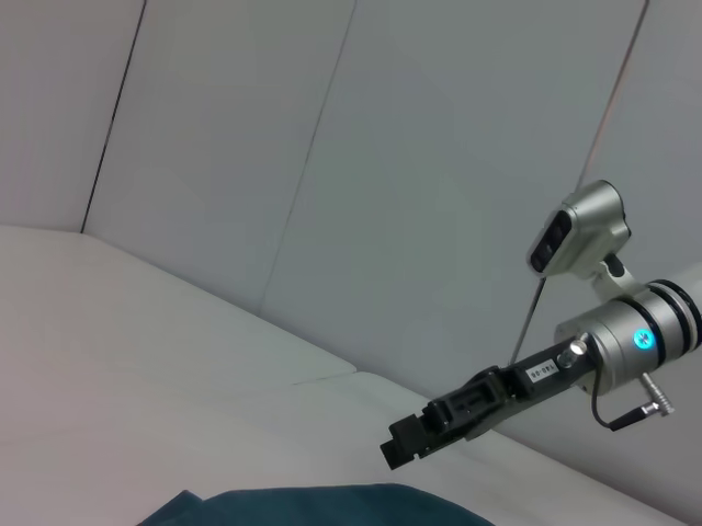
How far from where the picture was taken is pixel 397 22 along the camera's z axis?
0.937 metres

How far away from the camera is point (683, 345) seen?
0.524 meters

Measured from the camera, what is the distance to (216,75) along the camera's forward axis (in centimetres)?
107.0

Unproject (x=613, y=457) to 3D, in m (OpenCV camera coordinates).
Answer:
(0.319, 0.225, 0.800)

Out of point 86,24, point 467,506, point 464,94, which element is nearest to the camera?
point 467,506

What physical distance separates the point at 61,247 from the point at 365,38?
55.5 centimetres

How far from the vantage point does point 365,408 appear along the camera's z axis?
0.769m

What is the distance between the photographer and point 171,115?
110.6 cm

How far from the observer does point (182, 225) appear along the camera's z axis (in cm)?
109.6

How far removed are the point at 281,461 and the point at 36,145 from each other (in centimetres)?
74.3

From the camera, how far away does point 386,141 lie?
94.0 centimetres

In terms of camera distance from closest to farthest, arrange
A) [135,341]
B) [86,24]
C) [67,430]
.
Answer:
[67,430] → [135,341] → [86,24]

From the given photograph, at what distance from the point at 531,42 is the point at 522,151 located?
0.454 feet

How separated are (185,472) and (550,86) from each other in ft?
2.090

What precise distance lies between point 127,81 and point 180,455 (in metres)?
0.814

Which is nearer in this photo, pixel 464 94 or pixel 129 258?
pixel 464 94

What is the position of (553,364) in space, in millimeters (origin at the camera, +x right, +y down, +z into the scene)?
(155, 72, 500)

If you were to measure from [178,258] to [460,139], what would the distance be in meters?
0.500

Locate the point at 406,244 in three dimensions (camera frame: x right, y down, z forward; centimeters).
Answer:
(8.6, -3.2, 92.5)

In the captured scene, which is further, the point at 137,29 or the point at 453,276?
the point at 137,29

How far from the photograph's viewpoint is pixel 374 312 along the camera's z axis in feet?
3.096

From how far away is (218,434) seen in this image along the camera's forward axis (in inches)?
22.56

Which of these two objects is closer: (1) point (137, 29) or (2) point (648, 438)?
(2) point (648, 438)
